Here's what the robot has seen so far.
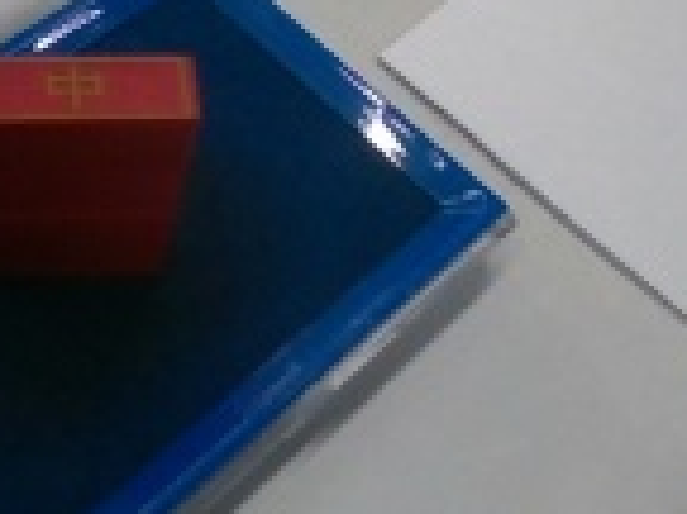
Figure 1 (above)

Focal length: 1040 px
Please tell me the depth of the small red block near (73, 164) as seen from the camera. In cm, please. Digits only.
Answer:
13.6
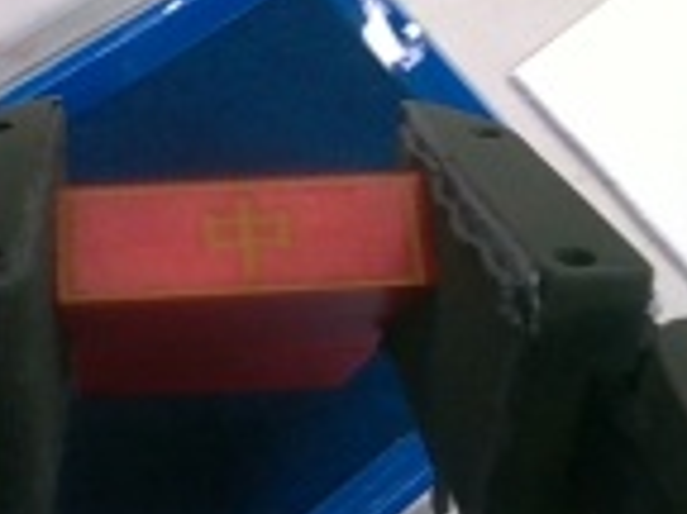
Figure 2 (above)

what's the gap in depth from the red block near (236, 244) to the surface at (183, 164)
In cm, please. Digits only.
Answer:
5.4
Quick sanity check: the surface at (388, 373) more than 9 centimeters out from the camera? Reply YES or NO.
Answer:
YES
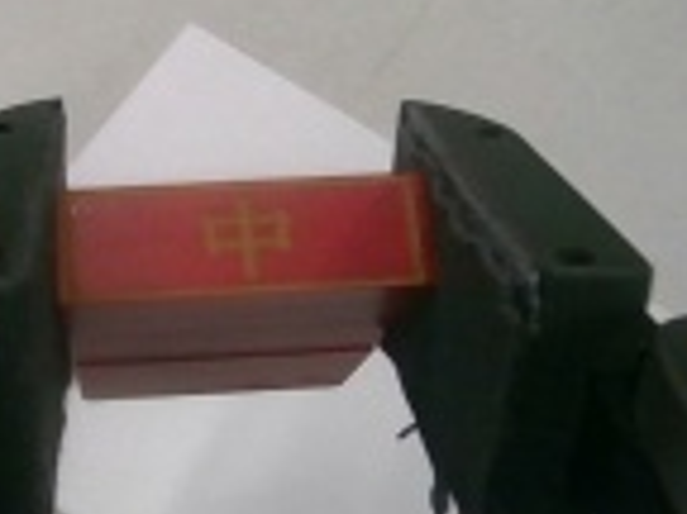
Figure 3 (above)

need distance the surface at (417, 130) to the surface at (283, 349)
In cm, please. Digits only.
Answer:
2.7
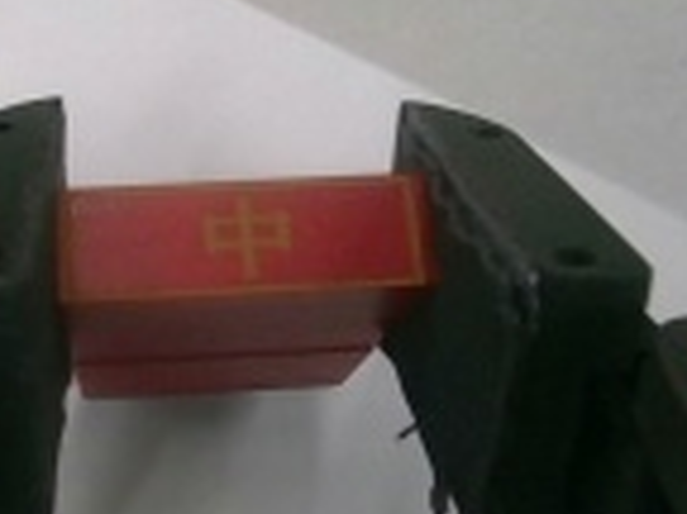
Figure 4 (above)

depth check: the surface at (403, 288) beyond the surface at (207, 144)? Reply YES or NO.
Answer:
NO
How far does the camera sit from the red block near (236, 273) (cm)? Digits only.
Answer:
9.8
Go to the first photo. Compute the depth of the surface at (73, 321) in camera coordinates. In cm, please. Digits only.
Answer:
16.0
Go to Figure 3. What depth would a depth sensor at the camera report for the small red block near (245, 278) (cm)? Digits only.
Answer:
9.9
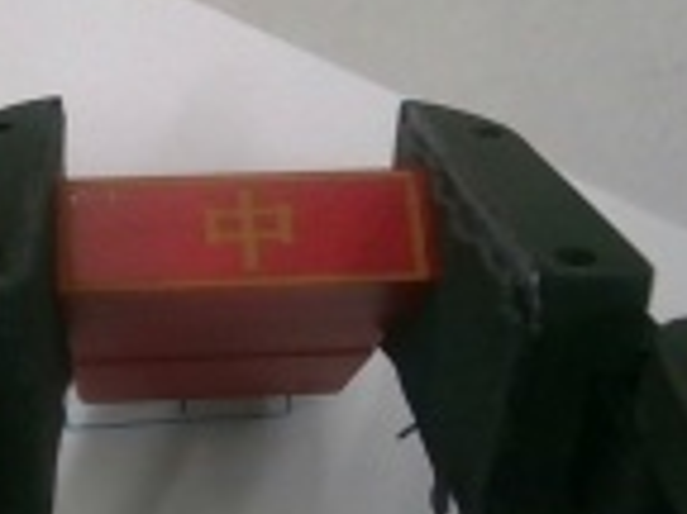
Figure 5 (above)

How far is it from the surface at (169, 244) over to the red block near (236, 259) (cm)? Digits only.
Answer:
0.6
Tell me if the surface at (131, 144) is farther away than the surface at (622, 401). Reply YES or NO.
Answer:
YES
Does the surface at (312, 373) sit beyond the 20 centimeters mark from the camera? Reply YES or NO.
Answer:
NO
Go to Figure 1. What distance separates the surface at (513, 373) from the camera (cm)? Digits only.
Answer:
19.1
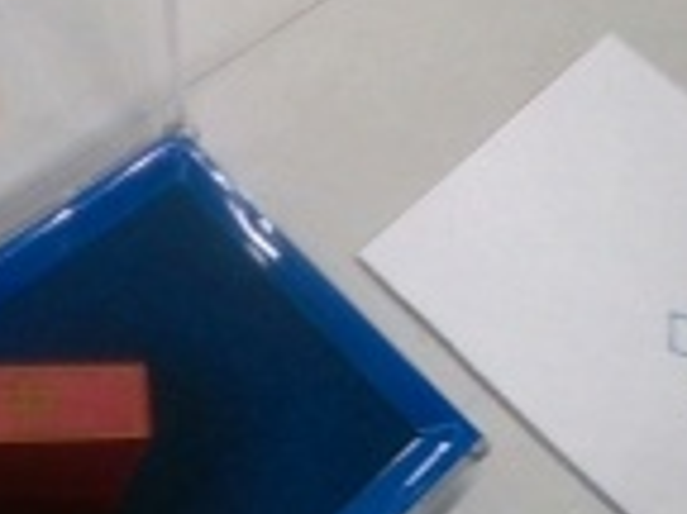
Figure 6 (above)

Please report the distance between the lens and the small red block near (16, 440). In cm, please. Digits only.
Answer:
12.4
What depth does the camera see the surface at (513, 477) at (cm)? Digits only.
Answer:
20.8
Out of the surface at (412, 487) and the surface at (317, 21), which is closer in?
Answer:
surface at (412, 487)
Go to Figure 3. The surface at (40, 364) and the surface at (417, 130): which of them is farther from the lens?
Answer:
surface at (417, 130)
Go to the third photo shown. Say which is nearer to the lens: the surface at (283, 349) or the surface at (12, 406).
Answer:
surface at (12, 406)
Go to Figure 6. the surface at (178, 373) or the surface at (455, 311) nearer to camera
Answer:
surface at (178, 373)
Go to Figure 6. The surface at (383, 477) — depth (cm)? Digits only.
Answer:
18.3
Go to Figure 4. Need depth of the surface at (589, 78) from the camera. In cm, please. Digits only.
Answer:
16.7
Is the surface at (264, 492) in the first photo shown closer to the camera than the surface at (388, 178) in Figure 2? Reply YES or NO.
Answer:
NO
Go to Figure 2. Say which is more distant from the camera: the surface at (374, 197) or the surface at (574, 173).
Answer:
surface at (574, 173)
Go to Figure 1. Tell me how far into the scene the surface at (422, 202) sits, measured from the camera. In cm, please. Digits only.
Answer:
18.8
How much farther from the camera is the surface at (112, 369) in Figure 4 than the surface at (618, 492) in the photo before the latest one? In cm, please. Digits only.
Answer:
2.2
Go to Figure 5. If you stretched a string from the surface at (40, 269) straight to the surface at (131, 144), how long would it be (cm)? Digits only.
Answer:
6.3
